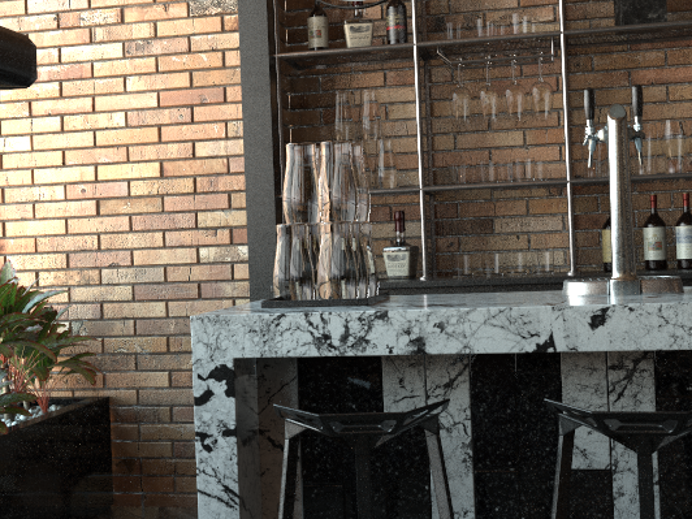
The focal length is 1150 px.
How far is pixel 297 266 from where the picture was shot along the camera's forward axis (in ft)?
9.49

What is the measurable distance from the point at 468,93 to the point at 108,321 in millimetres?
1744

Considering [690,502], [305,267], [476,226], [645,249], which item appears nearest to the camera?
[690,502]

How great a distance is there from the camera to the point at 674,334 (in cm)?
250

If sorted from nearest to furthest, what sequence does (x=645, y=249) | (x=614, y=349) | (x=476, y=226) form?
(x=614, y=349), (x=645, y=249), (x=476, y=226)

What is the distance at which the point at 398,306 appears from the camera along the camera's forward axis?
108 inches

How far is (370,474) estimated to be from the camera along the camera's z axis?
2573 mm

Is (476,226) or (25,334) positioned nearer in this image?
(25,334)

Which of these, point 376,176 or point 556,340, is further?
point 376,176

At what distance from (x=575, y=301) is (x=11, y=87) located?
2.37 metres

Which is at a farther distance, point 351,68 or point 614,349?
point 351,68

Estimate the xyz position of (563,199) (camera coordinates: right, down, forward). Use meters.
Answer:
(0.90, -0.25, 4.83)

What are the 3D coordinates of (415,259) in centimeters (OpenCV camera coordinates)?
(28, 0, 472)

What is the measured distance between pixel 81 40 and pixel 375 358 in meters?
2.55

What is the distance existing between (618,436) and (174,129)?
272 cm

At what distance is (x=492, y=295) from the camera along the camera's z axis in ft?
10.1

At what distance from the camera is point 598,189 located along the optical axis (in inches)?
189

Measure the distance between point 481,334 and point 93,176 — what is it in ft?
8.61

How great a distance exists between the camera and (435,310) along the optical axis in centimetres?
258

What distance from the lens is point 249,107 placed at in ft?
15.2

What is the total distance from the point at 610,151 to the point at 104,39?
259 centimetres

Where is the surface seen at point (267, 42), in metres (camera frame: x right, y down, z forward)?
(-0.32, -0.87, 4.61)

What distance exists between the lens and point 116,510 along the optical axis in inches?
185
